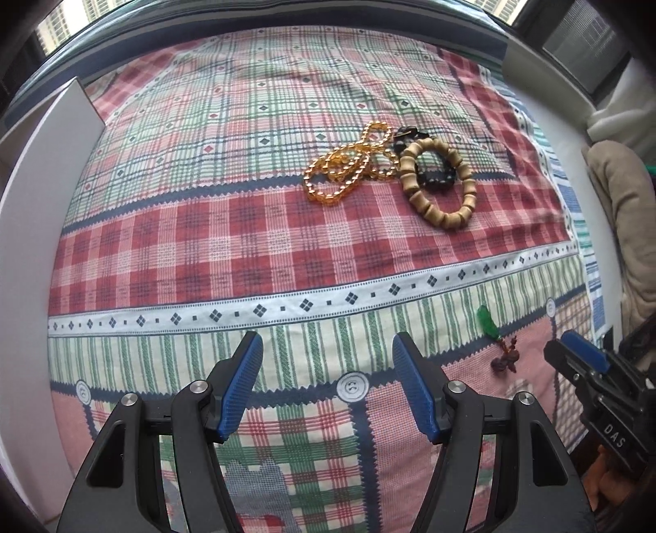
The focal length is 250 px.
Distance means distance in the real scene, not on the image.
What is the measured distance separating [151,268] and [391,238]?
191 mm

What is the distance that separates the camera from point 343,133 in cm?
21.8

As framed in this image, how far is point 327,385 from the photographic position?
16.2cm

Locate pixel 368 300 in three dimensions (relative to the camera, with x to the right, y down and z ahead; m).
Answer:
(0.031, 0.021, 0.181)

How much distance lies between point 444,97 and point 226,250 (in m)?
0.344

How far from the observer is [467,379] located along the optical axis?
17.2 centimetres

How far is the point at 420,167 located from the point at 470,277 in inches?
4.46

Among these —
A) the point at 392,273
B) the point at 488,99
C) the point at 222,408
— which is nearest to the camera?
the point at 222,408

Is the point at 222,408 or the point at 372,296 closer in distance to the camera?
the point at 222,408

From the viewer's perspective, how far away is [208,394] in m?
0.070

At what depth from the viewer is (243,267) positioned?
0.176 meters

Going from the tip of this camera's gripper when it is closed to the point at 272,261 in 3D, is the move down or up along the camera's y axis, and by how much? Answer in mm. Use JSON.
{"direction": "up", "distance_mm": 42}

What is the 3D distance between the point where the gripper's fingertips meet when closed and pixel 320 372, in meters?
0.047

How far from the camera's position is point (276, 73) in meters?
0.231

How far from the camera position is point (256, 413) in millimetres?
151

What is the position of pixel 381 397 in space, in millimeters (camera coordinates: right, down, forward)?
(40, 90, 163)

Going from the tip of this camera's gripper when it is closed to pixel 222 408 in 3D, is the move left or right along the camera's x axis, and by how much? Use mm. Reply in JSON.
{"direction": "left", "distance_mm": 33}

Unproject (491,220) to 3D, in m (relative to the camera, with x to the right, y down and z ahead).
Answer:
(0.169, -0.053, 0.216)

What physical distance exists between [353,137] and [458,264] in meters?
0.152

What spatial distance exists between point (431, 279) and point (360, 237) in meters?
0.066

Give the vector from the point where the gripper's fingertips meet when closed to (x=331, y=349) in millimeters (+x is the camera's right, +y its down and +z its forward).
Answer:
(4, 19, 39)

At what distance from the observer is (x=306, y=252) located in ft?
0.607

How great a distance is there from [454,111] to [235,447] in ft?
1.376

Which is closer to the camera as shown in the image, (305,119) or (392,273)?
(392,273)

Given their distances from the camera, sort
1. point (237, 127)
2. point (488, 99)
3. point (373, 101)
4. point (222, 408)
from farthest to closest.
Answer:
point (488, 99)
point (373, 101)
point (237, 127)
point (222, 408)

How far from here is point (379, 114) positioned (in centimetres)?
23.3
